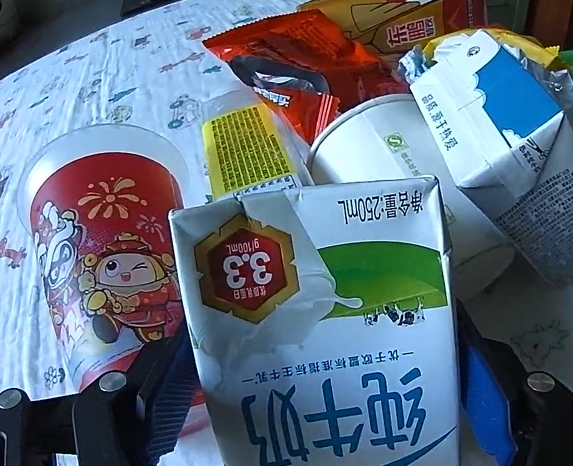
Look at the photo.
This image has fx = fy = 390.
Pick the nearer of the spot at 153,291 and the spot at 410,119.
the spot at 153,291

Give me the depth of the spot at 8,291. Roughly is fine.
21 centimetres

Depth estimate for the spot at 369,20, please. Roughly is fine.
24 centimetres

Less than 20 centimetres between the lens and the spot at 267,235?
yes

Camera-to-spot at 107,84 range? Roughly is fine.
38 centimetres

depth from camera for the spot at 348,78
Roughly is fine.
17 centimetres

